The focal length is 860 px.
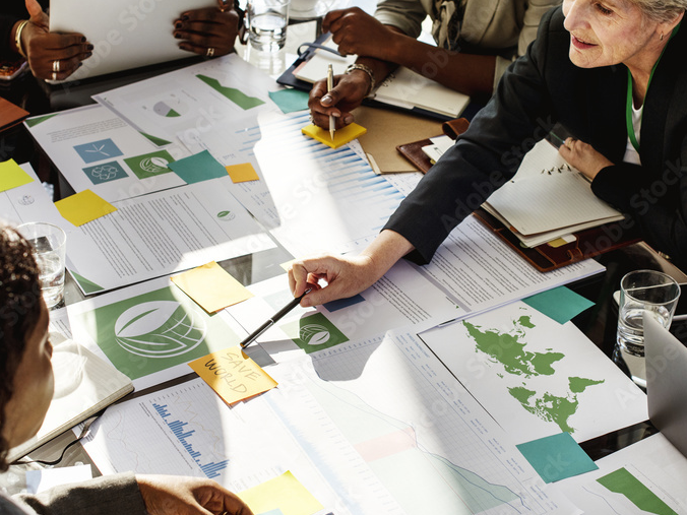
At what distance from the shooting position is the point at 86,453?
124cm

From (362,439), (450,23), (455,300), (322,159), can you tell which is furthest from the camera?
(450,23)

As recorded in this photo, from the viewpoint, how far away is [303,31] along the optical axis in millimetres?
2407

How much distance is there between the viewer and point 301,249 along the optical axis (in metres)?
1.65

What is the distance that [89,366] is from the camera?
4.44 ft

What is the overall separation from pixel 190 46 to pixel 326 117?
0.46 m

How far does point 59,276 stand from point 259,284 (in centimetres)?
34

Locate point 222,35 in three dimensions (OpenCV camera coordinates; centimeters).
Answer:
(-31, -57, 220)

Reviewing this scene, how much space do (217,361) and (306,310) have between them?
0.66 ft

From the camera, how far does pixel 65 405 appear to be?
1.29 meters

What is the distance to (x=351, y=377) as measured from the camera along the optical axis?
1373 millimetres

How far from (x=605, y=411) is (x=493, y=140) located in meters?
0.70

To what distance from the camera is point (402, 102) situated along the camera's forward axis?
83.4 inches

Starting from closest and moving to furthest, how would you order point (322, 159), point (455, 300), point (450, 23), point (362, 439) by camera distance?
point (362, 439)
point (455, 300)
point (322, 159)
point (450, 23)

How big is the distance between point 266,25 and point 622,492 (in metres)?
1.59

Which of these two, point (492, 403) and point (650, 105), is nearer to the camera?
point (492, 403)

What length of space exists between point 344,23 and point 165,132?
564 mm

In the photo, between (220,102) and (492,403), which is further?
(220,102)

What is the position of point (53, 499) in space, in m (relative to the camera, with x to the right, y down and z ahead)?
(-0.36, 0.30, 1.10)

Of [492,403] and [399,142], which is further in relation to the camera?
[399,142]

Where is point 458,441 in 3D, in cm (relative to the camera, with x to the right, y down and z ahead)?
(17, 27, 128)

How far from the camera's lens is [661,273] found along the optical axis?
1493 mm

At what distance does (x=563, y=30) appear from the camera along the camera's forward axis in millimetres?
1787
